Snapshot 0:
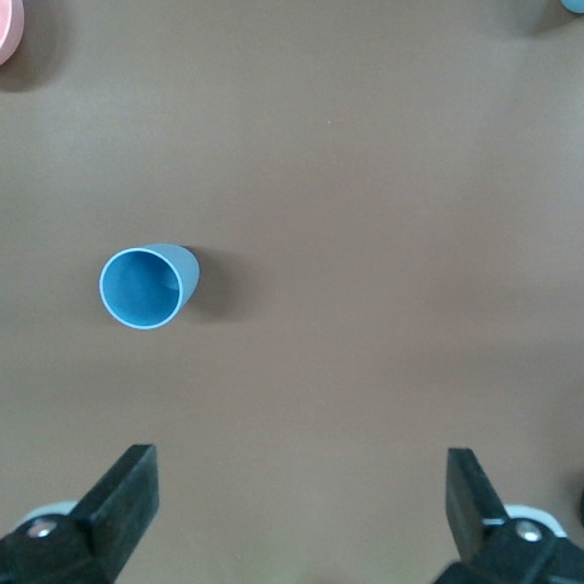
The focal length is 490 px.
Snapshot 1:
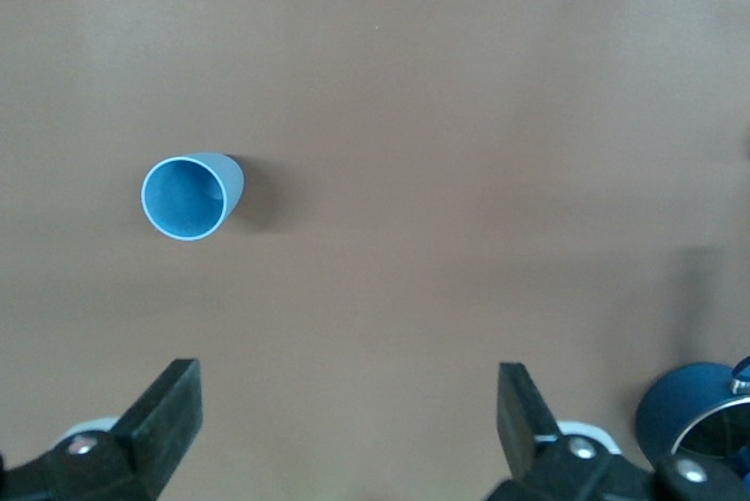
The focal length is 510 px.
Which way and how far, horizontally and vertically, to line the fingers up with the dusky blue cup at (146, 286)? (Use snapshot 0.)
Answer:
19.3 cm to the left and 1.0 cm up
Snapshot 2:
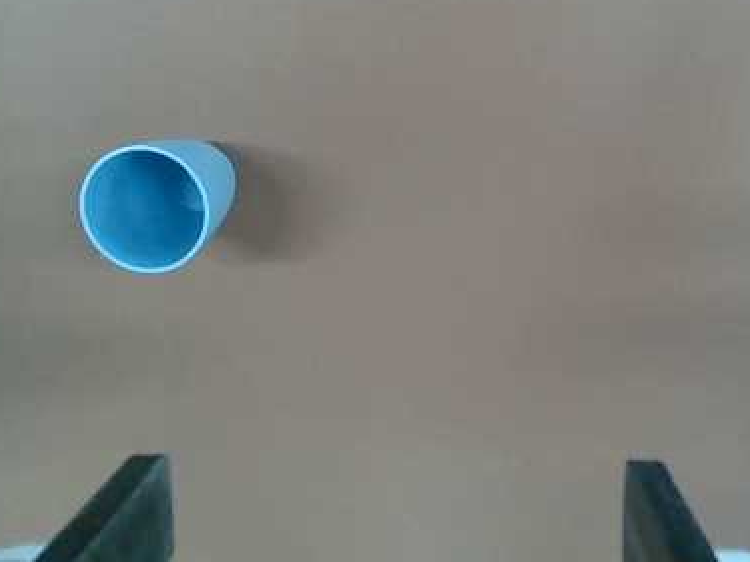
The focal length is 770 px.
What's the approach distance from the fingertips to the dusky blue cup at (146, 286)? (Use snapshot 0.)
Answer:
37.2 cm
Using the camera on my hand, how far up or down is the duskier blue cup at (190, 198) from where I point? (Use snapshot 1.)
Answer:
0.9 cm up
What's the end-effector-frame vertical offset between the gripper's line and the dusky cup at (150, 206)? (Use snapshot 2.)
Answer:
1.2 cm up
